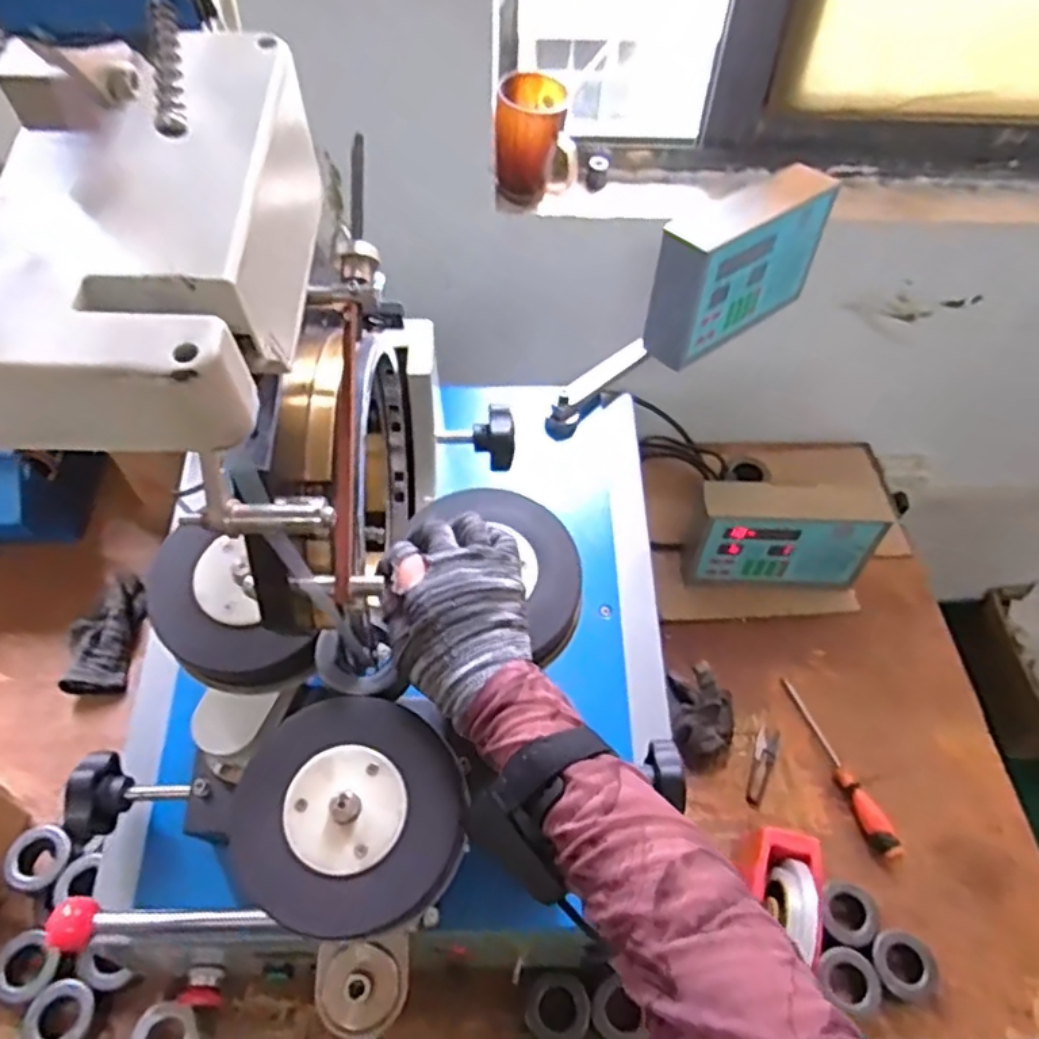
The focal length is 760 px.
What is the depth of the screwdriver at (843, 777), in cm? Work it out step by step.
Edges: (781, 679), (896, 858)
Real size across the view ≈ 24.9 cm
Apparent size = √((896 − 781)² + (858 − 679)²) = 213 px
Distance from the camera = focal length × real size / apparent size = 760 × 24.9 / 213 = 88.8 cm
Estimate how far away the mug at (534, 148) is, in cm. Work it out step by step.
Edges: (530, 71), (533, 208)
Real size across the view ≈ 15.7 cm
Apparent size = √((533 − 530)² + (208 − 71)²) = 137 px
Distance from the camera = focal length × real size / apparent size = 760 × 15.7 / 137 = 87.1 cm
